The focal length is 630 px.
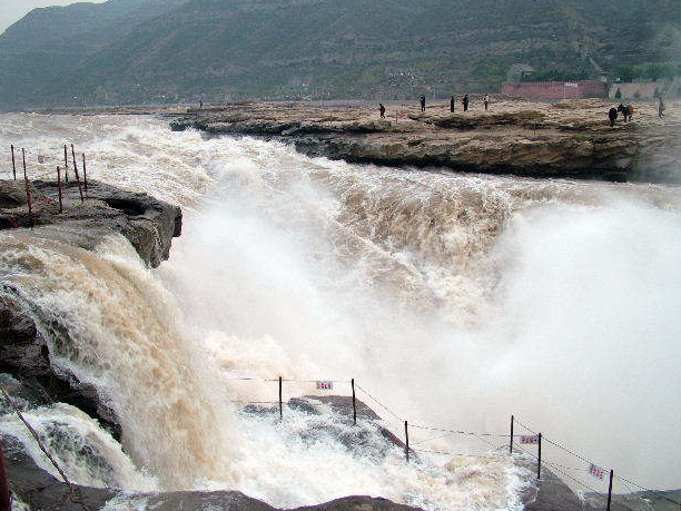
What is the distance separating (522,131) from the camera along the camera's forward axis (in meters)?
28.2

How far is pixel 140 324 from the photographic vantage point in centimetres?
1015

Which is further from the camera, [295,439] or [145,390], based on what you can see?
[295,439]

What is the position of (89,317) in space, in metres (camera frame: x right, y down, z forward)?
(-3.66, 0.91, 9.25)

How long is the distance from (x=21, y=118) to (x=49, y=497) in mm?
43497

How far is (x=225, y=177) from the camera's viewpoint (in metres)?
26.0

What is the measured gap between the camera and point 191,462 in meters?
9.43

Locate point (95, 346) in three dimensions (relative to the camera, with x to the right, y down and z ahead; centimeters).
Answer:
(-354, 132, 916)

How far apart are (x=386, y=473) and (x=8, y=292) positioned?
640 cm

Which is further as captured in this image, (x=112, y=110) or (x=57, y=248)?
(x=112, y=110)

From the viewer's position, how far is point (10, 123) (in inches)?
1530

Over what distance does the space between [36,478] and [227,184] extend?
1954cm

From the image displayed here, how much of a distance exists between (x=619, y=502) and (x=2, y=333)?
9.40 meters

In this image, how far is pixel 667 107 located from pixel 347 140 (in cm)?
1853

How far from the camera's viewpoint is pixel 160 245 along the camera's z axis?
15.4 m

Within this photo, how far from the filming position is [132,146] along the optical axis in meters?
29.5

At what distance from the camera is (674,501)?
10191 mm

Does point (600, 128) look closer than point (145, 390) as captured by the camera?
No

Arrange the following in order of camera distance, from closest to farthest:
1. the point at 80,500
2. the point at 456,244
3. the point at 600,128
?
the point at 80,500 < the point at 456,244 < the point at 600,128

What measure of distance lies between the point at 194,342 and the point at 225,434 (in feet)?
6.62

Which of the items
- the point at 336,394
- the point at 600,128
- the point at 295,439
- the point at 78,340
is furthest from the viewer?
the point at 600,128

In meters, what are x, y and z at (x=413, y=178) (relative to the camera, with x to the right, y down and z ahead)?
(2.91, -3.06, 25.19)

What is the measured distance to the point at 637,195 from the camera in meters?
21.4
